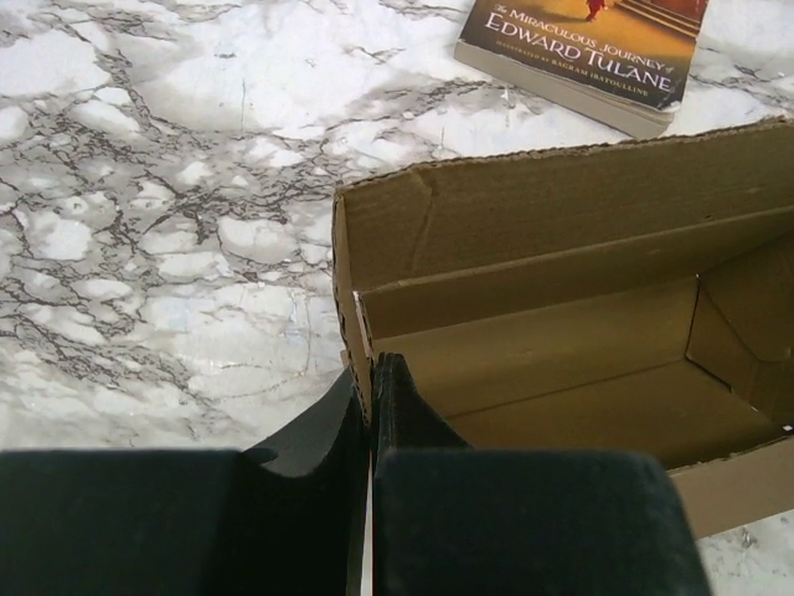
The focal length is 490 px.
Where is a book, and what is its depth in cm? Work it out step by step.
Position in the image: (611, 61)
Edge pixels: (478, 68), (689, 68)
Size in pixels = 689 - 478 = 211 px
Actual size ~ 11.8 cm
Depth = focal length * actual size / size in pixels = 490 * 11.8 / 211 = 27.4 cm
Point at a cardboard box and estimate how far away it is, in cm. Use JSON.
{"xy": [586, 297], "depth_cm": 22.6}
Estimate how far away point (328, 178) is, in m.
0.258
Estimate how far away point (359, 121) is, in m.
0.267
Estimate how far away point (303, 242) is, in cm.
24.9
